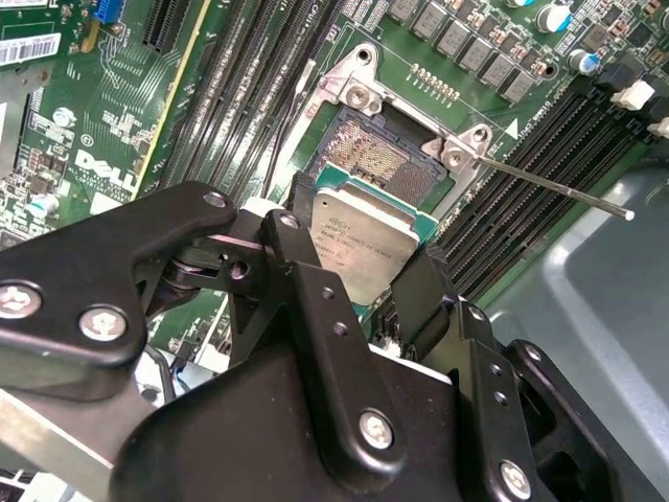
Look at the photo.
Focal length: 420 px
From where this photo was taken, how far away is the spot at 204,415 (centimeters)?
5.9 centimeters
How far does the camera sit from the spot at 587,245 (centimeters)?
18.1 centimeters
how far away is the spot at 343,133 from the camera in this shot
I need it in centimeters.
16.6 centimeters
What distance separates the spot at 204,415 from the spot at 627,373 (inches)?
5.7 inches
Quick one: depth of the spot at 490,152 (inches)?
6.7 inches
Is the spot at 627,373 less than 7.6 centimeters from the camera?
No
